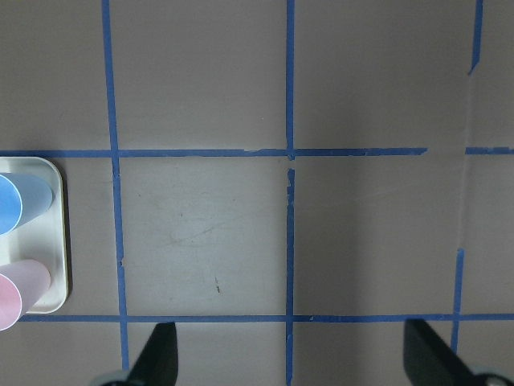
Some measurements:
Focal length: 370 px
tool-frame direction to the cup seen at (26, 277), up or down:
down
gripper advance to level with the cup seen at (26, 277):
0.303 meters
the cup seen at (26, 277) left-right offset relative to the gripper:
left 0.312 meters
